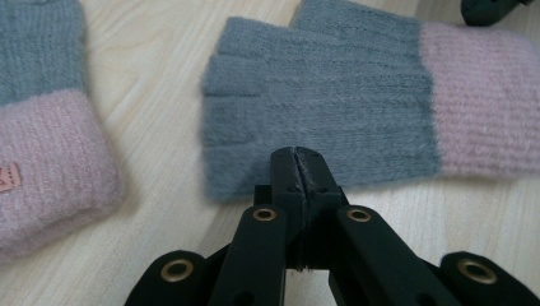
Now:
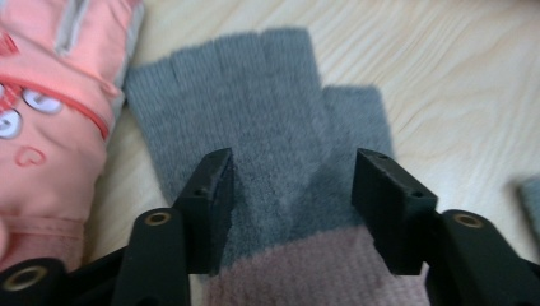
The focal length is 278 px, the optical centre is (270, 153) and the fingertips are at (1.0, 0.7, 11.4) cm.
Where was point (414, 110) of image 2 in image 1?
[124, 10]
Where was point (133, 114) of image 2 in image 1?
out of view
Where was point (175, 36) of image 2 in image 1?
out of view
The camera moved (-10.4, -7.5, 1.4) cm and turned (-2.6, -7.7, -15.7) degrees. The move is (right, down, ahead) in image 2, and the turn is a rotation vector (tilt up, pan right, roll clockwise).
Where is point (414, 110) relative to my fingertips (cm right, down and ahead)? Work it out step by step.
Match in image 1: (124, 10)
Lens distortion: small
Corrected for the turn = (124, 10) rotated by (2.6, 7.7, 15.7) degrees = (209, -27)
Disparity in x = 209 − 414 = -205 px
Pixels from centre = 209 − 270 = -61 px
Depth = (focal length × move right − pixels from centre × move ahead) ÷ disparity = (278 × (-10.4) − (-61) × 1.4) ÷ (-205) = (-2891.2 − (-85.4)) ÷ (-205) = -2805.8 ÷ (-205) = 13.7 cm
Right of the camera = (x − centre x) × depth ÷ focal length = (414 − 270) × 13.7 ÷ 278 = 7.1 cm
Down from the camera = (y − centre y) × depth ÷ focal length = (110 − 153) × 13.7 ÷ 278 = -2.1 cm
Offset = (right, down, depth) − fingertips = (7.1, -2.1, 13.7) − (1.0, 0.7, 11.4) = (6.1, -2.8, 2.3) cm
Between the fingers? no
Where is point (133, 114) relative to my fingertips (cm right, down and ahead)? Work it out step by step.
Match in image 1: out of view, so can't triangulate
Estimated depth ≈ 13.0 cm
Right of the camera = (x − centre x) × depth ÷ focal length = (133 − 270) × 13.0 ÷ 278 = -6.4 cm
Down from the camera = (y − centre y) × depth ÷ focal length = (114 − 153) × 13.0 ÷ 278 = -1.8 cm
Offset = (right, down, depth) − fingertips = (-6.4, -1.8, 13.0) − (1.0, 0.7, 11.4) = (-7.4, -2.5, 1.6) cm
Between the fingers? no
